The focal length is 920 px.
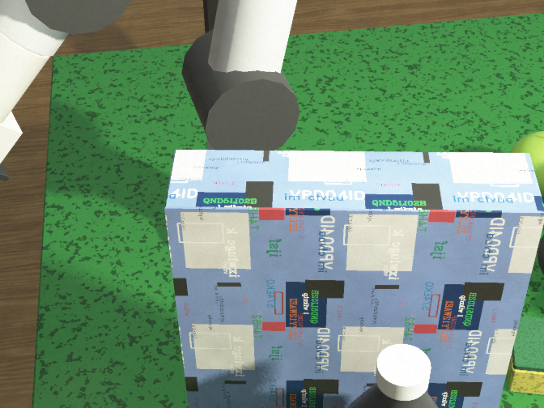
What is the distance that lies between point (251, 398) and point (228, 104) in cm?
25.0

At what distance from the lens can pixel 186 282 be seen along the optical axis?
1.800 feet

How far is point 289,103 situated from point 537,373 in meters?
0.30

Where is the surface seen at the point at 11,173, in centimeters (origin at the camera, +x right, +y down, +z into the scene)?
(-68.8, -8.0, 244.0)

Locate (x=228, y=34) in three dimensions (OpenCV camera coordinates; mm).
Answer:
(-35, -136, 740)

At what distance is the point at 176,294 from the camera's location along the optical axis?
55.5cm

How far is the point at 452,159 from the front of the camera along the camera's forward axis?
538 mm

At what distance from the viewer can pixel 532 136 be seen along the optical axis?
0.92 metres

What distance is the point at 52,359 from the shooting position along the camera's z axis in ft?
2.63

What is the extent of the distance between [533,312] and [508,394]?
0.322 feet

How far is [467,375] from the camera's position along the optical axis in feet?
1.96

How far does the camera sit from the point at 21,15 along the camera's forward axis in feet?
2.25

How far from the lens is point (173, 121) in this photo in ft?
3.48

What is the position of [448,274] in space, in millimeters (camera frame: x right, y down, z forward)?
(103, 41, 537)

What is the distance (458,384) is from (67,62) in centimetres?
73.1

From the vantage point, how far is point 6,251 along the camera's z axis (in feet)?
7.28
